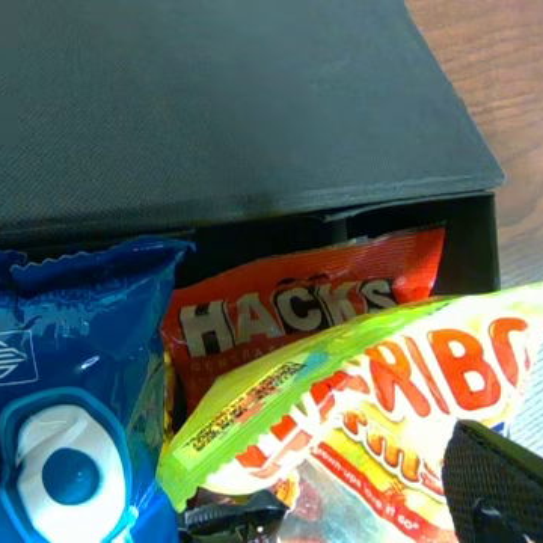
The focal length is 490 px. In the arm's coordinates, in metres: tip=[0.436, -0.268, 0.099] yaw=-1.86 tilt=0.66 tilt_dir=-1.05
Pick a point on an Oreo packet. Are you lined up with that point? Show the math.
Oreo packet: pixel (55, 408)
Spot straight below the gripper: (185, 428)
Offset right in the picture ≈ -0.028 m
Offset up in the picture ≈ 0.009 m
Picture right, in the arm's axes = (cos(yaw), sin(yaw)) = (cos(-1.86), sin(-1.86)) = (-0.285, -0.958)
Picture up, in the arm's axes = (-sin(yaw), cos(yaw)) = (0.958, -0.285)
Move = offset right * picture right + offset up * picture up = -0.028 * (-0.285, -0.958) + 0.009 * (0.958, -0.285) = (0.017, 0.024) m
Target = tip + move = (0.436, -0.268) + (0.017, 0.024) = (0.453, -0.244) m
Length of the move = sqrt(0.017^2 + 0.024^2) = 0.029 m
Lined up (within 0.02 m)? 0.029 >= 0.02, so no
